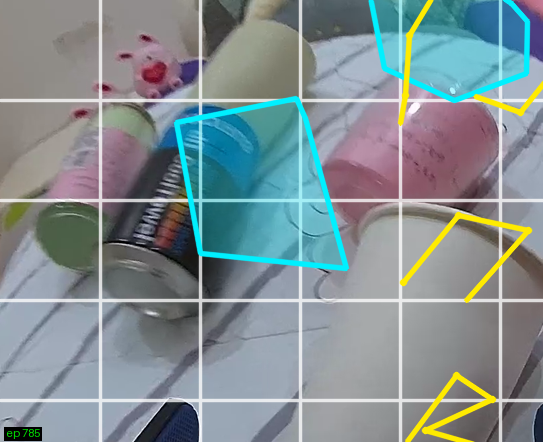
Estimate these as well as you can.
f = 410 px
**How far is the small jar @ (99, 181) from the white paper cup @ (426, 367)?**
about 22.9 cm

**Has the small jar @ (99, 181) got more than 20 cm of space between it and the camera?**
yes

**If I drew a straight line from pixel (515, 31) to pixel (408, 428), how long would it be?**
about 77.2 cm

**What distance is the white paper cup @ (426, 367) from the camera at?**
about 8.9 cm

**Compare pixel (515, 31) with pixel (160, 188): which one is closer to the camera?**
pixel (160, 188)

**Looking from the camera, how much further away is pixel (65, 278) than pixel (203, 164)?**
about 7.0 cm

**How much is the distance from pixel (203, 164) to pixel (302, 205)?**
about 6.1 cm

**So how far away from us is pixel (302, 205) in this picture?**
about 23.1 cm

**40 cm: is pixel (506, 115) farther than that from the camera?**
no

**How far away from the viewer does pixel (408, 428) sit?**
about 8.5 cm

